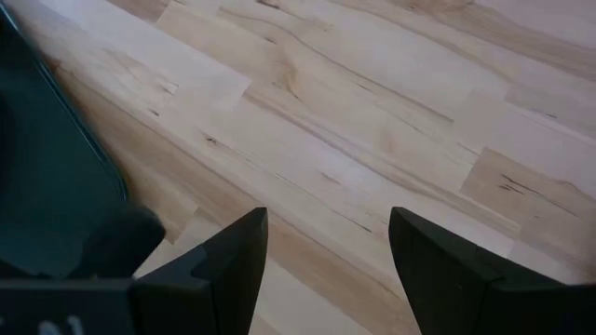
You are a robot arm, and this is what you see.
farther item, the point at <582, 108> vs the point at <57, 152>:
The point at <57, 152>
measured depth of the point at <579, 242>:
221 mm
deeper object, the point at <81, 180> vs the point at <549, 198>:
The point at <81, 180>
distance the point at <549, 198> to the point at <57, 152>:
477 mm
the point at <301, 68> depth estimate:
298 mm
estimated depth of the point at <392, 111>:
270 mm
